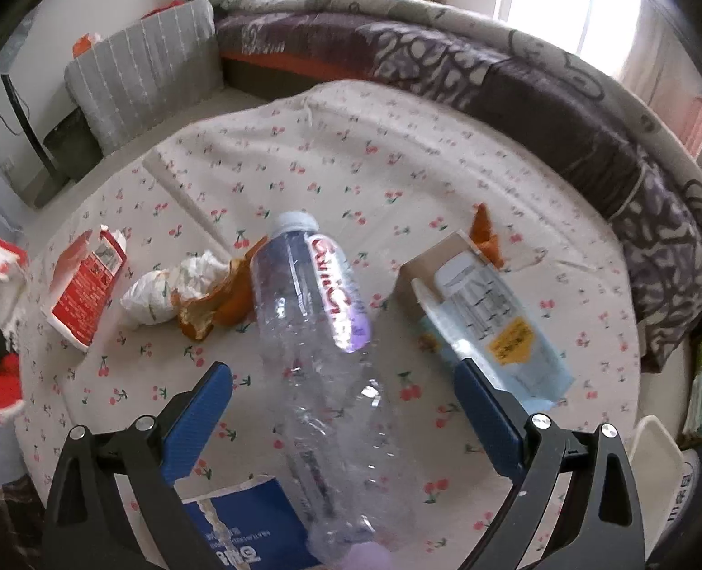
* **camera range to the spot at pixel (559, 185):** 10.0 inches.
* **foreground pick, the spot at pixel (251, 202) vs the spot at pixel (422, 432):** The spot at pixel (422, 432).
* **the spot at pixel (248, 414) distance from lens:** 5.4 inches.
* **the spot at pixel (316, 271) depth (from camera):** 4.8 inches.
* **closer to viewer the spot at pixel (182, 285) vs the spot at pixel (565, 186):** The spot at pixel (182, 285).
* **range the spot at pixel (248, 414) to the spot at pixel (565, 186):** 15.7 inches.
